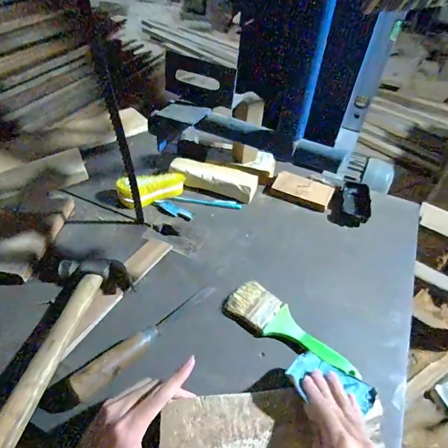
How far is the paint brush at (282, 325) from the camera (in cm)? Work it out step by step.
Edges: (232, 292), (361, 379)
Real size across the line of sight ≈ 21.9 cm
Size in the image = √((361 − 232)² + (379 − 292)²) = 156 px
Focal length ≈ 330 px
Distance from the camera = focal length × real size ÷ size in the image = 330 × 21.9 ÷ 156 = 46.3 cm
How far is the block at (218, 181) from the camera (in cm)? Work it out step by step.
Edges: (169, 165), (256, 191)
Real size across the line of sight ≈ 18.2 cm
Size in the image = √((256 − 169)² + (191 − 165)²) = 91 px
Distance from the camera = focal length × real size ÷ size in the image = 330 × 18.2 ÷ 91 = 66.0 cm
